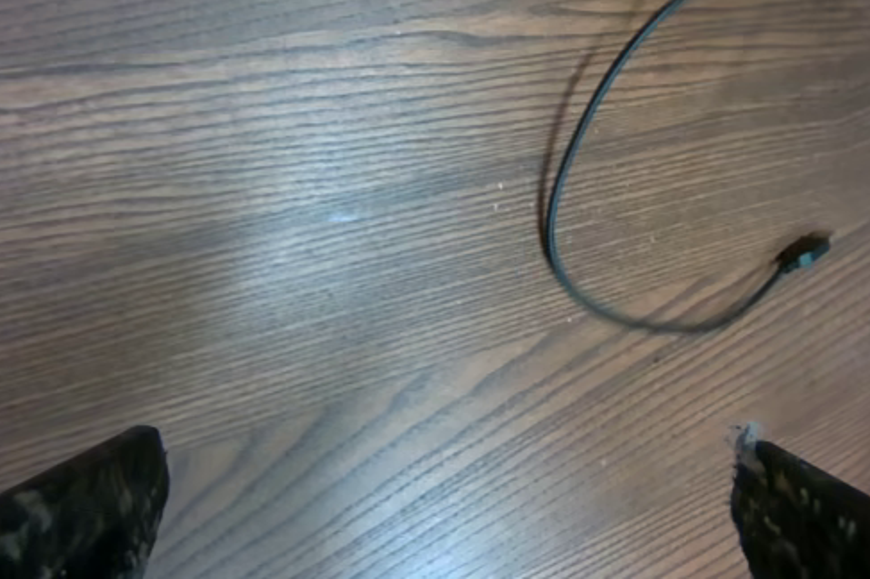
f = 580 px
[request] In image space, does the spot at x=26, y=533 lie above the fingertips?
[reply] no
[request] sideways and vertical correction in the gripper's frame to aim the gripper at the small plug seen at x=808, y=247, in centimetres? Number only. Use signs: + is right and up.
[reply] 22.6, -8.6
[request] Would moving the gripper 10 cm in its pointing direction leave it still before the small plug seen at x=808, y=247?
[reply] yes
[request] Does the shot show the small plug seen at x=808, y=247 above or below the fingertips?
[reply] above
